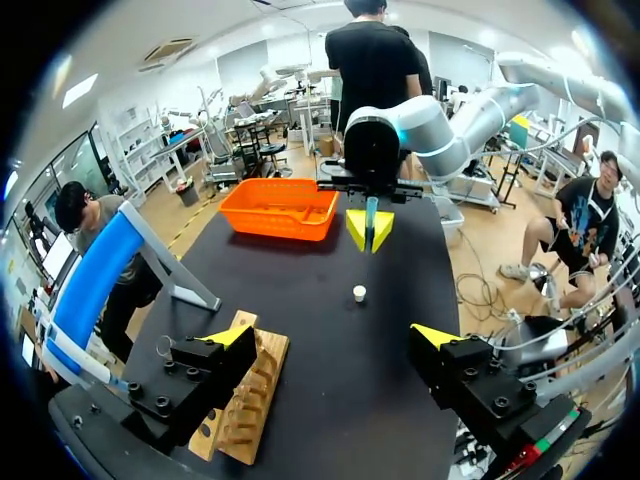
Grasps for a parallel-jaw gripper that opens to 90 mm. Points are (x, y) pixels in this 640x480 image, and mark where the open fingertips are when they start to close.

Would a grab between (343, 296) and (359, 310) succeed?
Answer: No

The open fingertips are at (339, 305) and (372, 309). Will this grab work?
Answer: No

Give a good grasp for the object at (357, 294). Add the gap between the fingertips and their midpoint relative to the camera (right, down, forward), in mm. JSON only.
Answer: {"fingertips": [[348, 295], [369, 297]], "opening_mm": 40, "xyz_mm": [53, 86, 386]}

